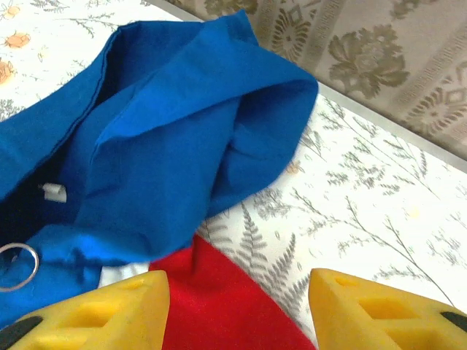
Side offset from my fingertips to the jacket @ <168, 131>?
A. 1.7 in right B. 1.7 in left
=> B. 1.7 in left
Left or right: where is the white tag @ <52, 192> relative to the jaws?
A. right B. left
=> B. left
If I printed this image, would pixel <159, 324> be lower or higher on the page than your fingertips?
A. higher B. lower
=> B. lower
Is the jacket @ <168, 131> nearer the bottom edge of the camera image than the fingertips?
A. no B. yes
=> A. no
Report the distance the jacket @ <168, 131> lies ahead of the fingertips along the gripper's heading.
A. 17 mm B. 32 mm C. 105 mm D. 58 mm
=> C. 105 mm
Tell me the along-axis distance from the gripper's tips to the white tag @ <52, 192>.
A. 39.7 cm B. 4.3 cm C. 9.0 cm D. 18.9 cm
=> C. 9.0 cm
